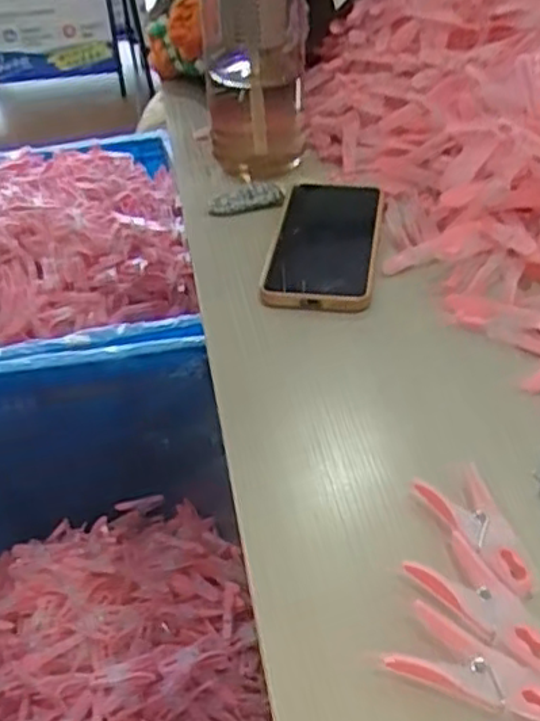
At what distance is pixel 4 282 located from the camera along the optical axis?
1.15m

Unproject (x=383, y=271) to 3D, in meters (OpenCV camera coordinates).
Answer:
(0.080, -0.060, 0.555)

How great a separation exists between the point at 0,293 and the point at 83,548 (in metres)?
0.40

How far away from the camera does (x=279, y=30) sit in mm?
669

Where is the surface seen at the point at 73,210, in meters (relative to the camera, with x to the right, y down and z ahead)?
(-0.304, -0.224, 1.238)

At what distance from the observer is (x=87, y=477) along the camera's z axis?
1117 millimetres

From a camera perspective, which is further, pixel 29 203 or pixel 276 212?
pixel 29 203

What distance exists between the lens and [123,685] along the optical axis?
81.8cm

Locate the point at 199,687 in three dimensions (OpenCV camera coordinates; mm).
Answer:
(-82, 373, 826)

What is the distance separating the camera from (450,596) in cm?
33.0

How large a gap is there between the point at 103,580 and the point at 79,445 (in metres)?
0.23

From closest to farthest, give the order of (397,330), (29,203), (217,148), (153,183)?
1. (397,330)
2. (217,148)
3. (29,203)
4. (153,183)

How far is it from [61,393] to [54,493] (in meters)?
0.17

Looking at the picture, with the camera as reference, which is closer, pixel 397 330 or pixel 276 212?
pixel 397 330

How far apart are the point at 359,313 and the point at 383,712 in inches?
11.06

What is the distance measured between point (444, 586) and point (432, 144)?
416 millimetres

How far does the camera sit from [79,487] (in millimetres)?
1120

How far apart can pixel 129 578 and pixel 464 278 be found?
2.015 ft

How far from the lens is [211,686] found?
0.83 metres

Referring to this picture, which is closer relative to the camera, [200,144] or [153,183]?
[200,144]

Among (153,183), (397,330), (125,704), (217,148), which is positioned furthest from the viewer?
(153,183)

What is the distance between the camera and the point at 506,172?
0.58 meters

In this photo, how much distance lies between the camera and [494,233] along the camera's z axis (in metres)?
0.56
